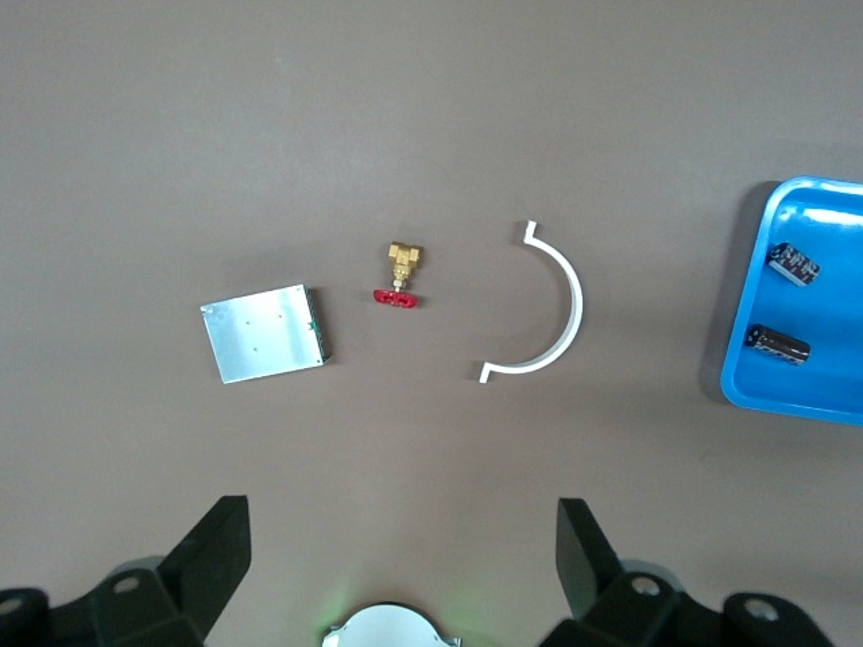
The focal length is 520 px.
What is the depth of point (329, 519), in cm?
70.1
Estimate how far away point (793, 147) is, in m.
0.574
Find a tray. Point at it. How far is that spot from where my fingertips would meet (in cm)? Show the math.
Where the fingertips would meet: at (403, 526), depth ≈ 16.4 cm
Tray: at (813, 214), depth ≈ 58.4 cm
Forward = object depth - fingertip depth = 58.4 - 16.4 = 42.0 cm
Right of the fingertips ≈ 43.6 cm
Down from the fingertips ≈ -19.1 cm
Straight-line distance = √(forward² + right² + down²) = √(42.0² + 43.6² + (-19.1)²) = 63.5 cm
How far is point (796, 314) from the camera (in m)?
0.606
